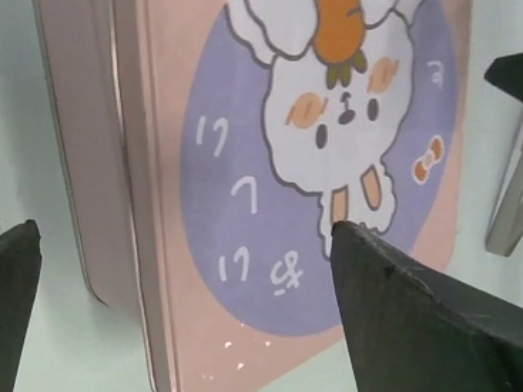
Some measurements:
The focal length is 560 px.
### Must the lid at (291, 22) travel right to line up horizontally with the gripper, which stays where it is? (yes/no)
no

### After the gripper moves 10 cm in its pointing direction, are the fingertips short of the point level with the lid? (yes/no)
no

